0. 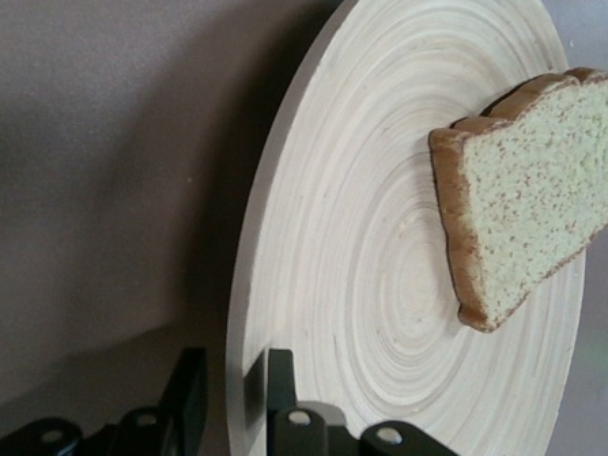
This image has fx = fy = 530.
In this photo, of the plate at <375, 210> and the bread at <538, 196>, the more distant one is the bread.
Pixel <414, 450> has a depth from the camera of 4.3 in.
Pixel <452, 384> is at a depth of 12.0 in.
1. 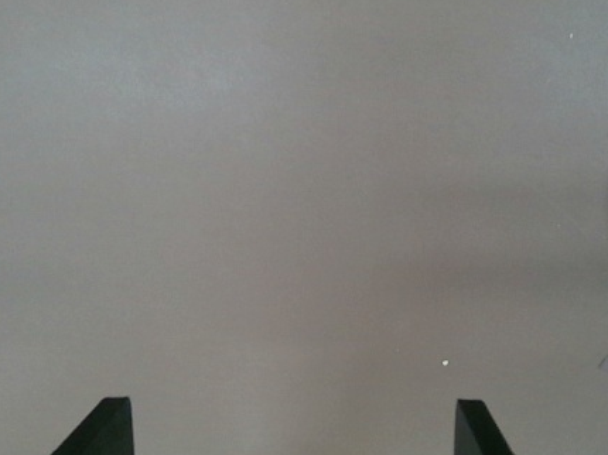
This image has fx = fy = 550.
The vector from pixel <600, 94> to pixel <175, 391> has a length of 23.7 in.
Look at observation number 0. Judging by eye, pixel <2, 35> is 5.2 in from the camera.
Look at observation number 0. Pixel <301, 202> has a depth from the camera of 6.8 in.
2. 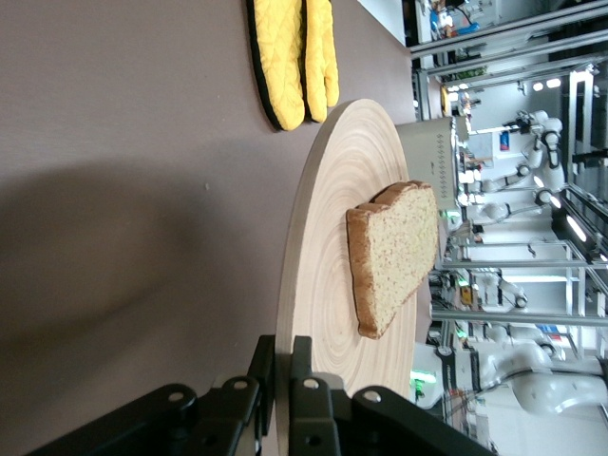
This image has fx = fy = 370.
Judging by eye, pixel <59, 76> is 8.6 in from the camera.
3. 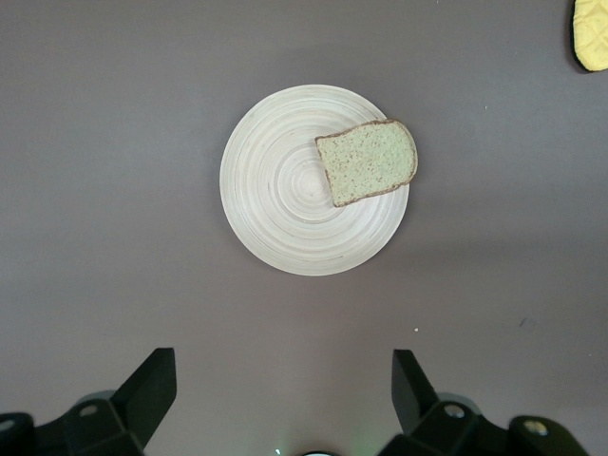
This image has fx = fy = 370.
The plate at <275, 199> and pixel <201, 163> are 5.6 in apart.
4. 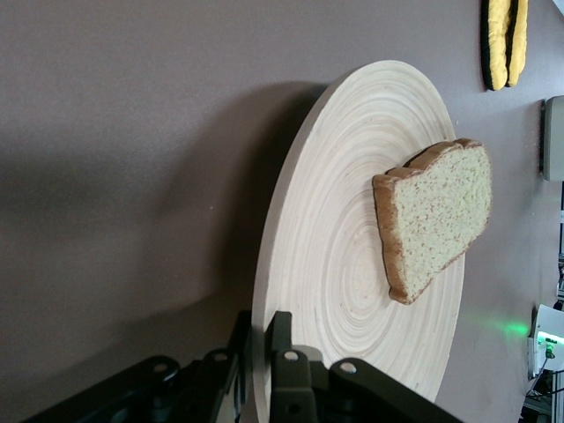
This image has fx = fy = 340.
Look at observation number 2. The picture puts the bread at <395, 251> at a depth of 10.3 in.
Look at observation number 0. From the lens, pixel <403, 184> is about 9.8 in away.
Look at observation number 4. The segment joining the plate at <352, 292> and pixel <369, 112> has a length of 5.0 in.
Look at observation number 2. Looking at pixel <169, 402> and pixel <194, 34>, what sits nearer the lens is pixel <169, 402>.
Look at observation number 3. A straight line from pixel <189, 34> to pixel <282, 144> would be 9.2 in long.
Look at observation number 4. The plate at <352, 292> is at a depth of 9.9 in.
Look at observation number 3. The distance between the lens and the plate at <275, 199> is 24.3 in.
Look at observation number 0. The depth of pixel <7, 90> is 5.3 in.
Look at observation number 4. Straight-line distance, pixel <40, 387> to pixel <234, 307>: 3.6 in.
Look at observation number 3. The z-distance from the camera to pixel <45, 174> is 25.0 in.
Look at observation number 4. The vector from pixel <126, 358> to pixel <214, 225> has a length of 2.9 in.
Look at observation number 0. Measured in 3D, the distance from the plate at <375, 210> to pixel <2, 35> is 6.2 in.
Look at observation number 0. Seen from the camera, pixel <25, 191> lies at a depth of 5.5 in.
